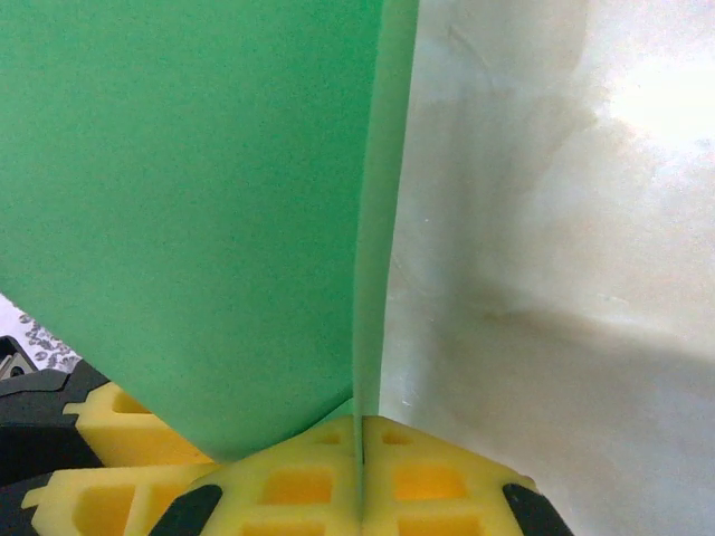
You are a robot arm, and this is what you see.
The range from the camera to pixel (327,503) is sixty-one millimetres.
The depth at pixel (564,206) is sixty-five millimetres.
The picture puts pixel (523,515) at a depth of fifty-seven millimetres.
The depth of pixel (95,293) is sixty-six millimetres.
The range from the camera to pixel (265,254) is seventy-three millimetres.
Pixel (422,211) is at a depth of eighty-seven millimetres.
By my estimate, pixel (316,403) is eighty-nine millimetres from the camera.
